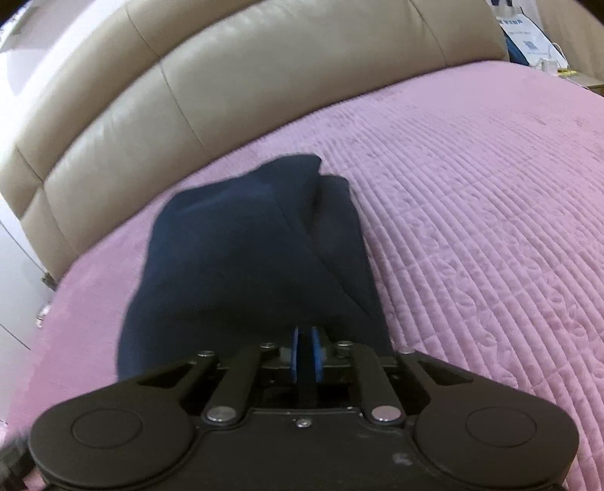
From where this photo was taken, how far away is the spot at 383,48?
24 inches.
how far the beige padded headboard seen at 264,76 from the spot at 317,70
6 inches.
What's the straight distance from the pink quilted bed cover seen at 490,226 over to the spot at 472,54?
33 inches.
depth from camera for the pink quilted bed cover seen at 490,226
8 inches.
